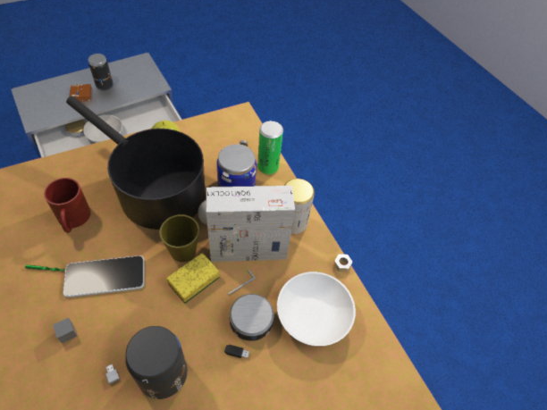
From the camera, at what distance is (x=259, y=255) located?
0.961m

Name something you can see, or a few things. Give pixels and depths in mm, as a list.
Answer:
- box [249, 222]: 859 mm
- can [251, 317]: 869 mm
- pot [153, 171]: 1098 mm
- plug [236, 351]: 855 mm

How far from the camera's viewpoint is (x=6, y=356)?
0.833 m

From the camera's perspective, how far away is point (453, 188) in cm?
236.5

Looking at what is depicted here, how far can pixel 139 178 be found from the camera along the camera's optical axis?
1.084 meters

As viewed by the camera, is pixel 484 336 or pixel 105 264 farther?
pixel 484 336

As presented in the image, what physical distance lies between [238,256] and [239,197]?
0.169 meters

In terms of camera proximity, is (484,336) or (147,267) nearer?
(147,267)

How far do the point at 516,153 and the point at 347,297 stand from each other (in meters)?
2.072

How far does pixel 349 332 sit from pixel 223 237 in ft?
1.012

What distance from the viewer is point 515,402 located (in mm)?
1762

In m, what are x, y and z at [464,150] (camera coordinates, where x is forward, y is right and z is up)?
(2.527, 1.045, 0.299)

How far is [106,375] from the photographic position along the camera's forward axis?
0.817 m

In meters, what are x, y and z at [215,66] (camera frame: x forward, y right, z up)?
(2.817, -0.355, 0.851)

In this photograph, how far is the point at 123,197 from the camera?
37.04 inches

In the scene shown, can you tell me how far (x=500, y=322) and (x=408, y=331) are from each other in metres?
0.401

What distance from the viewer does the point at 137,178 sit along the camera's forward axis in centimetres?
108.4

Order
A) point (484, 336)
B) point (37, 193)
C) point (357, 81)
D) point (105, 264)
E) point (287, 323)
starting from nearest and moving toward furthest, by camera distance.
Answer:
point (287, 323), point (105, 264), point (37, 193), point (484, 336), point (357, 81)
